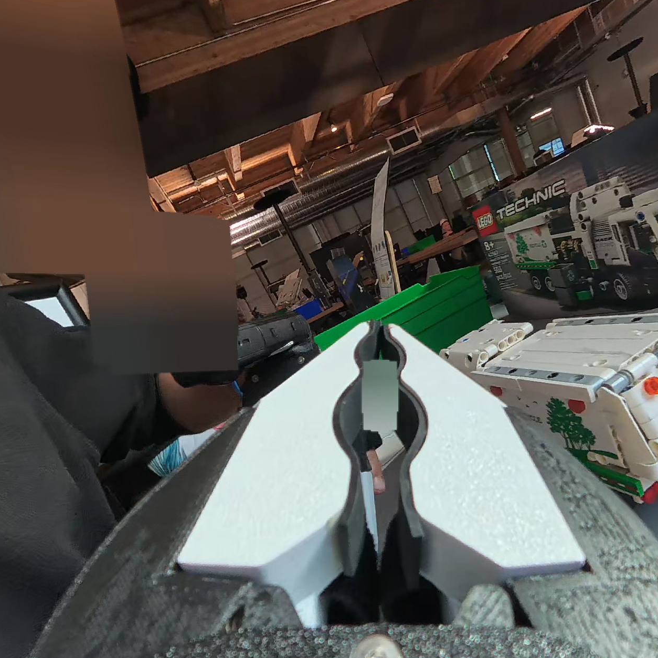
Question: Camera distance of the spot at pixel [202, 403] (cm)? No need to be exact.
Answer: Somewhere near 45 cm.

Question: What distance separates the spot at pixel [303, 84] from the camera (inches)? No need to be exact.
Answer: Maybe 167 in.

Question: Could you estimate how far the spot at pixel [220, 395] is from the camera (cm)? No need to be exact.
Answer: I'd estimate 44 cm.

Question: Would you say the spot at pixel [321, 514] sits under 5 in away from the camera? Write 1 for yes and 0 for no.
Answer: 1

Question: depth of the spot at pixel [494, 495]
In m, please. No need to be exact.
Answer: Close to 0.07 m.

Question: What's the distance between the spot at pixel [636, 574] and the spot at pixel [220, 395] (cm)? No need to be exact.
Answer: Somewhere around 42 cm.

